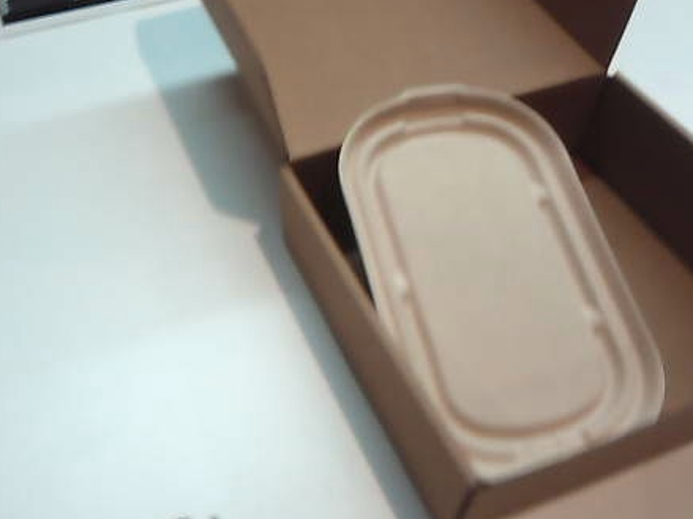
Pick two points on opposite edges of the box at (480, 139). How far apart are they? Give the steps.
Physical size: about 21.0 cm
Edges: (285, 219), (625, 80)
Apparent size = sqrt((625 - 285)^2 + (219 - 80)^2) = 367 px
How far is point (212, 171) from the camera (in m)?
0.450
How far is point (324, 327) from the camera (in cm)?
37.5
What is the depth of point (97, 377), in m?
0.359
